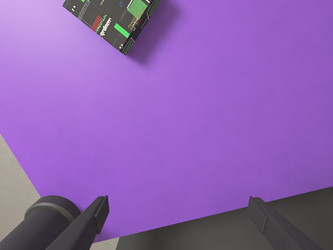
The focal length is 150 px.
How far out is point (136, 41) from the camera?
7.68 inches

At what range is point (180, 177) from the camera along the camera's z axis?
0.814 feet

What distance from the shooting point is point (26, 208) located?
1.323 m

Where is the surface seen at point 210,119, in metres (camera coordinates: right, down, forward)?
(0.067, -0.008, 0.222)

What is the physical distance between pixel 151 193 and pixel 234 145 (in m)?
0.163

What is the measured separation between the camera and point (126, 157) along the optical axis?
0.786 ft

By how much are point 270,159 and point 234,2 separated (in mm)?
233

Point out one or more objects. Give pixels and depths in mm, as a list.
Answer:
- box [114,19]: 166 mm

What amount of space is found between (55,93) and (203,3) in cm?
23.5

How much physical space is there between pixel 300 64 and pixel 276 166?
0.512ft

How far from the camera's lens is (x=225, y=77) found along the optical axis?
8.10 inches

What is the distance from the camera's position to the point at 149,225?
276 millimetres

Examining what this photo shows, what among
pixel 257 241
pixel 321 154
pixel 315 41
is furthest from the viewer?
pixel 257 241

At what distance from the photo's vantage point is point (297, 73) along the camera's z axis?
8.02 inches

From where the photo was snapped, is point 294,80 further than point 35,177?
No

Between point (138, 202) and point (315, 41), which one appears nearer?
point (315, 41)

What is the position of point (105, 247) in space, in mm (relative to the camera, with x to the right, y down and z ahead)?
(-595, 1197, 1436)

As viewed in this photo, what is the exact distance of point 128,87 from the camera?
21.1cm
